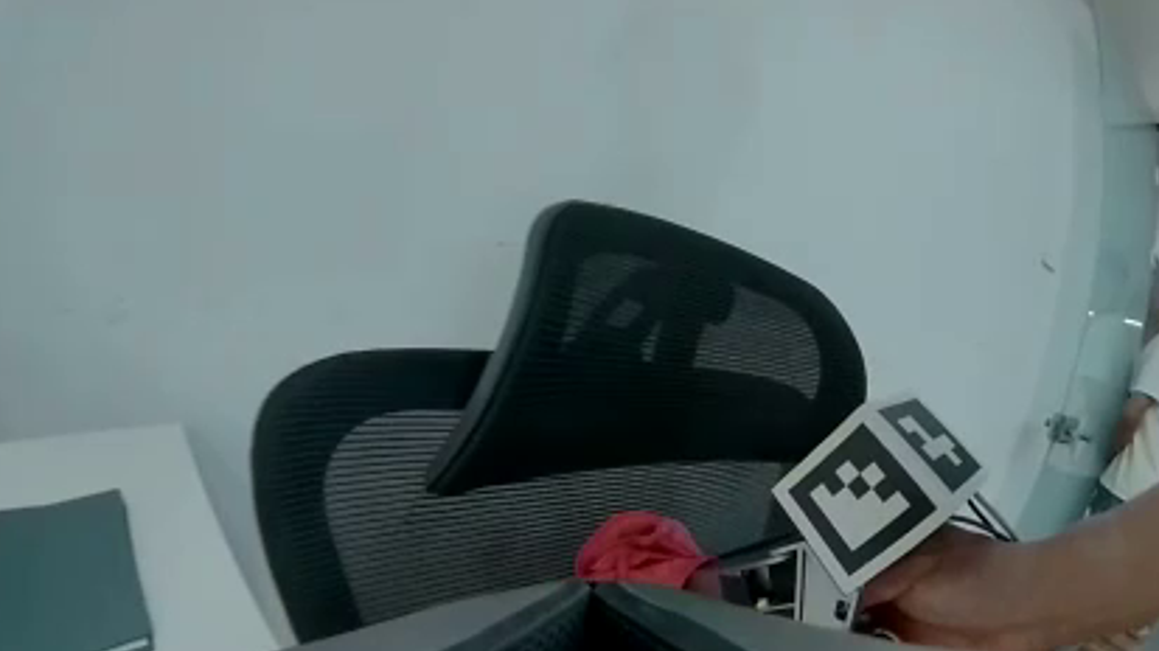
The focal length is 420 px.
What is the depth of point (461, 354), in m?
0.270
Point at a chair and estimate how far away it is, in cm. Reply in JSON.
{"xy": [641, 371], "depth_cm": 27.3}
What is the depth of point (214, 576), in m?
0.269
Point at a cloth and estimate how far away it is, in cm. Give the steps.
Location: (646, 551)
Edge pixels: (586, 544), (706, 553)
Size in pixels = sqrt((706 - 586)^2 + (553 - 544)^2) = 120 px
Physical size ≈ 8.7 cm
Distance from the camera = focal length * physical size / size in pixels = 420 * 8.7 / 120 = 30.4 cm
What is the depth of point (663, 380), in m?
0.289
